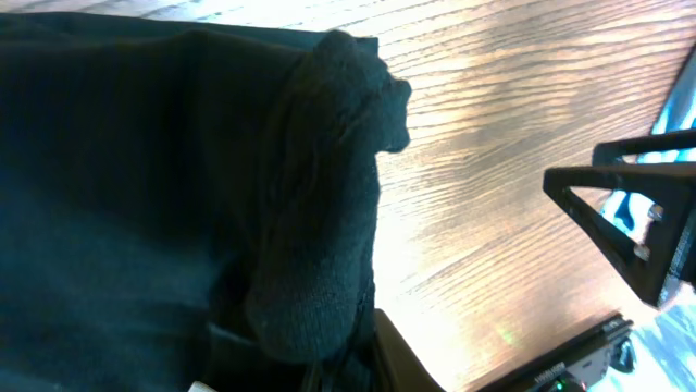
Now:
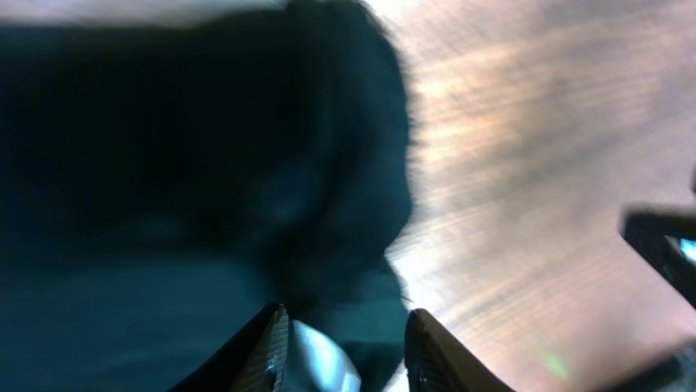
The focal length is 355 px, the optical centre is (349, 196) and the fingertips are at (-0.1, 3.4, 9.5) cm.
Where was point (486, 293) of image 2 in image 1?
[450, 260]
